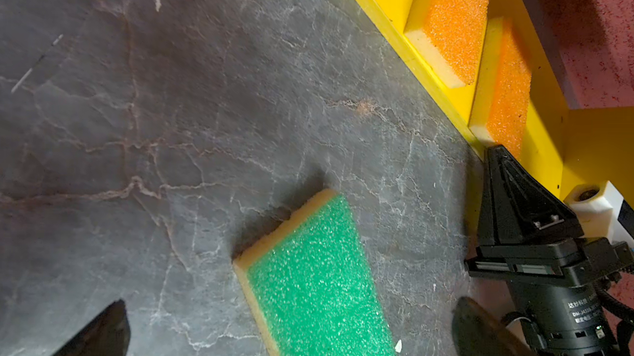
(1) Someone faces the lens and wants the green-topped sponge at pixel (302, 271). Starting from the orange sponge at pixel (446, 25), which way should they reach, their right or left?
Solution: Right
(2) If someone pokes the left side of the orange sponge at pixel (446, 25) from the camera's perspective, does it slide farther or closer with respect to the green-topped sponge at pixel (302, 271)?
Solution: Farther
